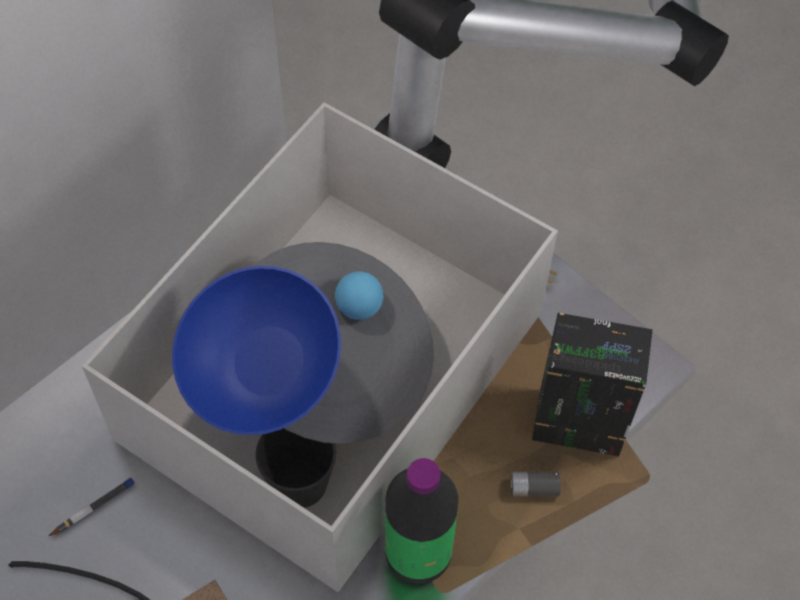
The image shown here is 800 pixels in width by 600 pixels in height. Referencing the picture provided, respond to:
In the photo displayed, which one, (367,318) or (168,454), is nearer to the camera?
(168,454)

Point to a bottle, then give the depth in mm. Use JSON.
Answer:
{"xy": [420, 522], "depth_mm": 1200}

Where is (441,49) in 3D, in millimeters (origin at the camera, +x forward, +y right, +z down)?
(1314, 42, -253)

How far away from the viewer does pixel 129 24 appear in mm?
1519

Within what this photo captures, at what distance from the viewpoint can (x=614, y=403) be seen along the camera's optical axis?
130.3 centimetres

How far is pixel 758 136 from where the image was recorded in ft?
8.565

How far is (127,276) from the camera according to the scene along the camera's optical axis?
1865 millimetres

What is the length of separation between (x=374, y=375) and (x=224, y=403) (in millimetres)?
173

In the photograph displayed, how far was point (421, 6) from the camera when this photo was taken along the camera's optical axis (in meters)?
1.290

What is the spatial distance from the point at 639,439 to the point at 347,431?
1050 millimetres

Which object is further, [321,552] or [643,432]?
[643,432]

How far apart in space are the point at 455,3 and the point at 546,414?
1.408 ft

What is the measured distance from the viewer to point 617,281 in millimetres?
2431

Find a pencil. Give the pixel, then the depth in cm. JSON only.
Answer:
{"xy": [93, 506], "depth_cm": 136.0}

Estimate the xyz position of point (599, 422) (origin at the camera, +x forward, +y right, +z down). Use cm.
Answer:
(134.4, 20.6, 12.7)

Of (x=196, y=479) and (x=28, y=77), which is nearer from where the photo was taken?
(x=196, y=479)

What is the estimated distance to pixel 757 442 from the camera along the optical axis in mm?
2264

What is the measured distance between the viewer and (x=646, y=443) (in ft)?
7.418

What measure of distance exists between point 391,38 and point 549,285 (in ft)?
4.413
